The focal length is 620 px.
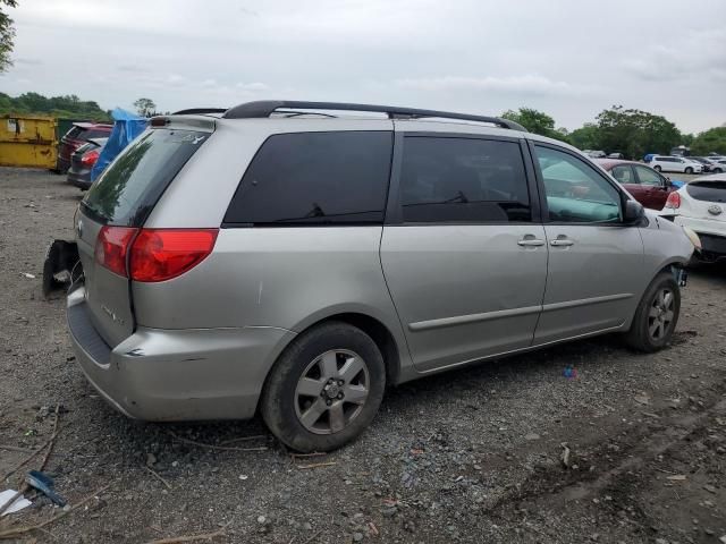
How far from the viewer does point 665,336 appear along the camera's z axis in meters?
5.21

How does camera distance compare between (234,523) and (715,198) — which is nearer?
(234,523)

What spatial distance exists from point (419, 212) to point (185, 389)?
156 cm

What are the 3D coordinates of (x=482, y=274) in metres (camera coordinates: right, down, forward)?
(0.71, 0.02, 3.68)

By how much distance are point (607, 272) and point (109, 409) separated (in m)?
3.45

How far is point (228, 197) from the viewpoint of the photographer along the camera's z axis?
2.86 metres

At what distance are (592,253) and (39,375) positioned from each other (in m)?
3.82

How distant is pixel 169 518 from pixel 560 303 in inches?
110

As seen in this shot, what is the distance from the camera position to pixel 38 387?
12.8 ft

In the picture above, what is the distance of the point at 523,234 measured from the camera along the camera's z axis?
154 inches

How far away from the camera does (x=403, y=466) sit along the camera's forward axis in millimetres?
3211

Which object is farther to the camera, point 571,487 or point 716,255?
point 716,255

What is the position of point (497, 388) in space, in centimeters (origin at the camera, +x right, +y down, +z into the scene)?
(92, 80, 427)

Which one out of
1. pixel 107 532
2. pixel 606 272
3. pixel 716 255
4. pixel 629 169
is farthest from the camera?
pixel 629 169

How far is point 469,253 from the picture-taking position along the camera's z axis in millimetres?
3598

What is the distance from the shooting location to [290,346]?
9.91 ft

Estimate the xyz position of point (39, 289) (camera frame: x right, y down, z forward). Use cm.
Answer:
(-310, 17, 596)

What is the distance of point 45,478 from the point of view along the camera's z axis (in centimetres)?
291

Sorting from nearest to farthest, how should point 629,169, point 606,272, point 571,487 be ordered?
point 571,487
point 606,272
point 629,169

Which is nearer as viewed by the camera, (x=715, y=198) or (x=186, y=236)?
(x=186, y=236)

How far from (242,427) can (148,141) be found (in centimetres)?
169

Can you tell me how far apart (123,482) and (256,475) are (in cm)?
63

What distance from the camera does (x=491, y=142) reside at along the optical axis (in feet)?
13.0
